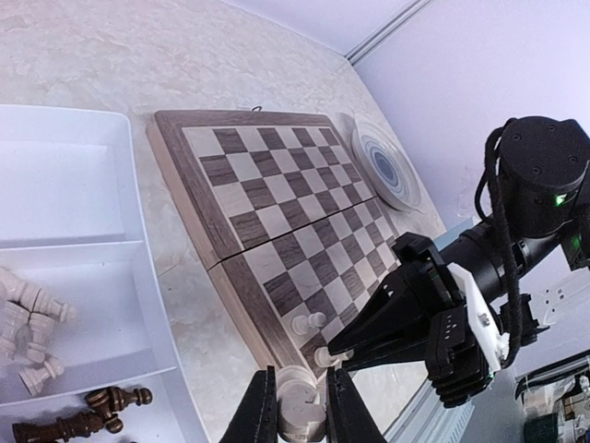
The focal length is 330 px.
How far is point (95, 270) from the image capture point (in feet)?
0.611

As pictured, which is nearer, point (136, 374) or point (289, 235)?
point (136, 374)

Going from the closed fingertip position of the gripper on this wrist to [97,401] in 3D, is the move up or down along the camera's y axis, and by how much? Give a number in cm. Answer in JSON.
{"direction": "down", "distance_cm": 5.1}

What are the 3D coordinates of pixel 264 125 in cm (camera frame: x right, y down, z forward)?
(-3.6, -10.7, 35.1)

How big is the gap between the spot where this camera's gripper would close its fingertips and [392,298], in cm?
12.9

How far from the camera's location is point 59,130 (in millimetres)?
192

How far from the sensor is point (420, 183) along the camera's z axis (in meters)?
0.719

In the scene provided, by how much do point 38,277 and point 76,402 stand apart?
0.259ft

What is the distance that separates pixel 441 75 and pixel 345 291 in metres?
0.695

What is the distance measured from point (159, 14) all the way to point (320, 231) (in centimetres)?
36.4

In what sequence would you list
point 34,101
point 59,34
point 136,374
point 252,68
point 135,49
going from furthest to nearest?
1. point 252,68
2. point 135,49
3. point 59,34
4. point 34,101
5. point 136,374

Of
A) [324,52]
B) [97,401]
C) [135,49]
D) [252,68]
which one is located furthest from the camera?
[324,52]

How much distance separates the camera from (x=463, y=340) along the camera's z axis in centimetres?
12.9

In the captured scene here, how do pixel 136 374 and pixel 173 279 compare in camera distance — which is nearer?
pixel 136 374

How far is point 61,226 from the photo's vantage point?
18.1cm

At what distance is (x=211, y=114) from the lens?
300 mm

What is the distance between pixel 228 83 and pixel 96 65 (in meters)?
0.172

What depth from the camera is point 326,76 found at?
0.631m

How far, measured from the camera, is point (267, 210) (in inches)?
11.45

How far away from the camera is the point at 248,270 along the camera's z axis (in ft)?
0.807

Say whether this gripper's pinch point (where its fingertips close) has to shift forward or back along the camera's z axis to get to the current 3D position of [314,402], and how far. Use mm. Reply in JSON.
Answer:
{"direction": "back", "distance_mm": 19}

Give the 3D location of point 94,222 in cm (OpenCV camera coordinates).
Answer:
(-14.2, 0.1, 19.9)

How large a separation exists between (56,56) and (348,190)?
1.197 ft

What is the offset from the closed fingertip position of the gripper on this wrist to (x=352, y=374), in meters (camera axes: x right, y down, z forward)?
(0.056, 0.103, 0.207)

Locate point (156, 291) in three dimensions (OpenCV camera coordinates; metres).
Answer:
(-0.083, 0.041, 0.177)

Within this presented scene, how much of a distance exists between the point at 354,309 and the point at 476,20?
79.7cm

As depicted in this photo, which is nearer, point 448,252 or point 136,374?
point 136,374
